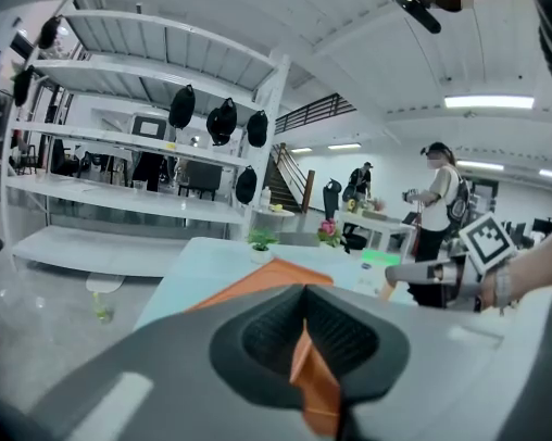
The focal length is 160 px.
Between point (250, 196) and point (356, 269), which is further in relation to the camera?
point (250, 196)

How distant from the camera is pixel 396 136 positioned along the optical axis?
291.5cm

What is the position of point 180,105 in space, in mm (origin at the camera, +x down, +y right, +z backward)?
(-656, -589, -790)

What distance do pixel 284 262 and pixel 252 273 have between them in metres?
0.078

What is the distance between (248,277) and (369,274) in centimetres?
21.8

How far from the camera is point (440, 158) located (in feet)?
3.269

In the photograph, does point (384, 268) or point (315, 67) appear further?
point (315, 67)

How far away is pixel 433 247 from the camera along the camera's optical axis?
3.414ft

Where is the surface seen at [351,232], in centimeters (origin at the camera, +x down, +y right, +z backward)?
(18.5, 101.5, -207.9)

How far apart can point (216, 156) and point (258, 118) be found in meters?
0.379

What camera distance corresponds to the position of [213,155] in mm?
1012

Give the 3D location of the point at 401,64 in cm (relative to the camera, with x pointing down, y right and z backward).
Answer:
(-203.4, 157.9, -119.2)

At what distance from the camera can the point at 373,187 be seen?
3959 mm

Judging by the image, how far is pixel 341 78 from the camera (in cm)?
182.9

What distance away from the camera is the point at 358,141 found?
4195 millimetres

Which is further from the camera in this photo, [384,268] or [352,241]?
[352,241]

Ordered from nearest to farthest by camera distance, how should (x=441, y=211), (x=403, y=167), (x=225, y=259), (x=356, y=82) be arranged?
(x=225, y=259) → (x=441, y=211) → (x=356, y=82) → (x=403, y=167)

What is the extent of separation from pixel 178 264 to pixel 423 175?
458.9 centimetres

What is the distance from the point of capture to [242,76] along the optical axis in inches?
47.92

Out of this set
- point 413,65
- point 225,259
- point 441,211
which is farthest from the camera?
point 413,65

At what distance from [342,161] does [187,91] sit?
4.874 metres

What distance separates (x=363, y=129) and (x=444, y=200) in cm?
353.4

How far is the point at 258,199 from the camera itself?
4.656 feet
